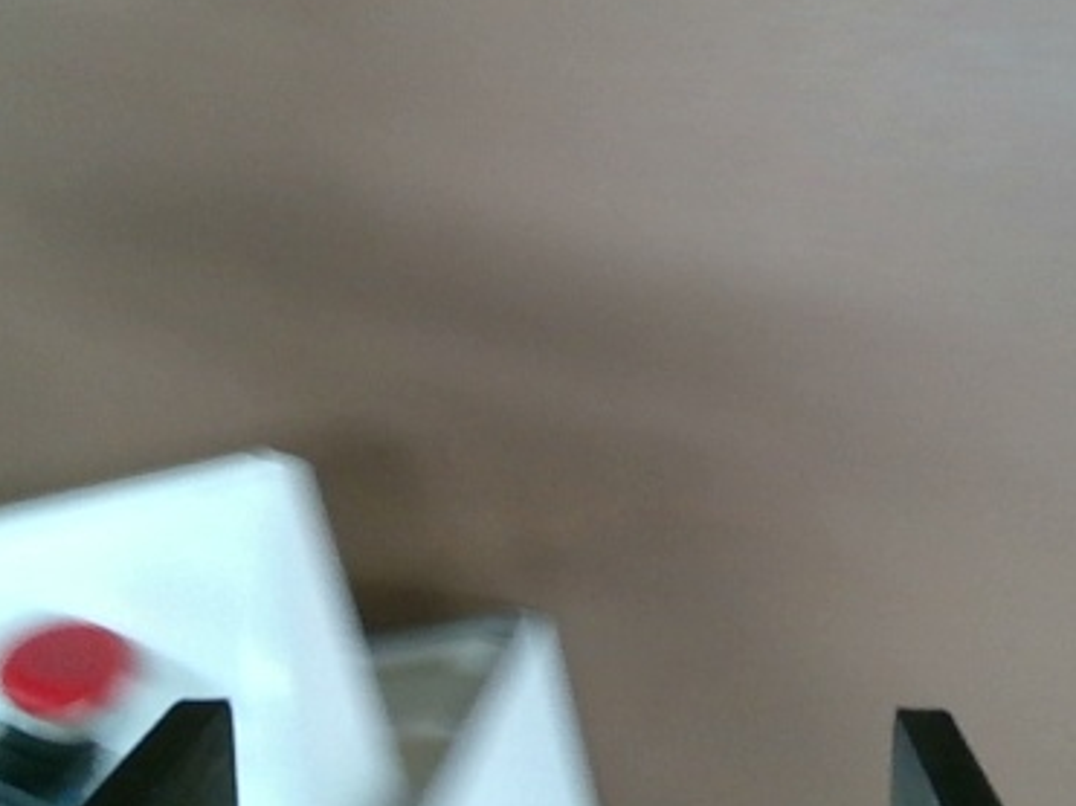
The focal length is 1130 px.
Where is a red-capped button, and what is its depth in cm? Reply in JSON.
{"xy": [65, 671], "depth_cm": 33.2}
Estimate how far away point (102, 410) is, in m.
0.489
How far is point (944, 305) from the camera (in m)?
0.438
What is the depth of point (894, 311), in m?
0.440
